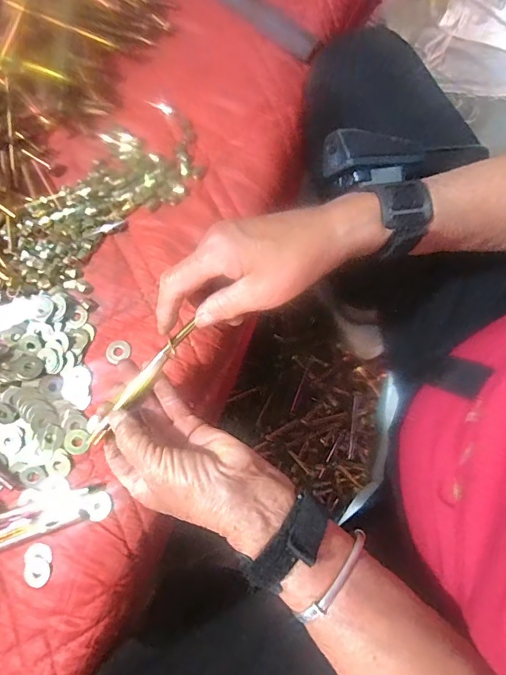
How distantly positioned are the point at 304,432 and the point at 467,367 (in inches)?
15.56

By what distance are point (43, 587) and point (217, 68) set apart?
1.679ft

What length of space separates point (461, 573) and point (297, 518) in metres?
0.108

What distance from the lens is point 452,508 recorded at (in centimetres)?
31.3

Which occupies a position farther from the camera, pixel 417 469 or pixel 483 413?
pixel 417 469

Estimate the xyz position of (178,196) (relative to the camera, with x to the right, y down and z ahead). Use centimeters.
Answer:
(-7.2, -13.7, 43.3)

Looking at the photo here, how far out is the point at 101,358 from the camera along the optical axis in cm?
40.6

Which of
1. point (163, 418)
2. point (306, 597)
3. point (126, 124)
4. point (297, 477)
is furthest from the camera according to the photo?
point (297, 477)

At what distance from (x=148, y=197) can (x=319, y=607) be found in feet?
1.215

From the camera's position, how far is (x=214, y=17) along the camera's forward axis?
47.2 cm

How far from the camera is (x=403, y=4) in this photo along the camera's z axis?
97.8 centimetres

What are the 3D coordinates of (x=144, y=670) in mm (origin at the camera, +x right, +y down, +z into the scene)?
(-89, 273, 366)

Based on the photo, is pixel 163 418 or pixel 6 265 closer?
pixel 163 418

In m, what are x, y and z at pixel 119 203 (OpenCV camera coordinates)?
(-0.129, -0.129, 0.433)

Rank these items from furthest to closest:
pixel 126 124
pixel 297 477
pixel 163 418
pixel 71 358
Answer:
1. pixel 297 477
2. pixel 126 124
3. pixel 71 358
4. pixel 163 418

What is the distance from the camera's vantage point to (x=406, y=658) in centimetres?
26.9

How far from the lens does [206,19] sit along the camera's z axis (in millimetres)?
477

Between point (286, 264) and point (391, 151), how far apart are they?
0.383 ft

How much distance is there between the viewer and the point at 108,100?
18.35 inches

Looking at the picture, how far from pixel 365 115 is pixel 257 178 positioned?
12.5 centimetres

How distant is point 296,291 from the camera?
30.1 cm

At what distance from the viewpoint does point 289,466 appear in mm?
719

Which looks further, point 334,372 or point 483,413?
point 334,372
